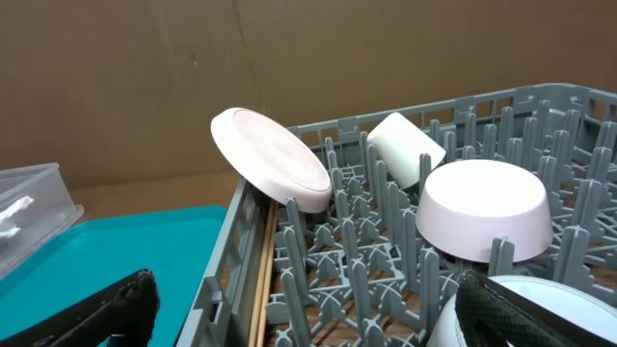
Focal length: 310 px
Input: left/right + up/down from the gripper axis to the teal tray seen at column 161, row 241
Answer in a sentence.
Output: It's 8.4 inches left and 8.3 inches down.
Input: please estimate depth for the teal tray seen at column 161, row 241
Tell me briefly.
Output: Roughly 18.0 inches from the viewpoint.
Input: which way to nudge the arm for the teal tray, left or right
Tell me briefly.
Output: Looks like left.
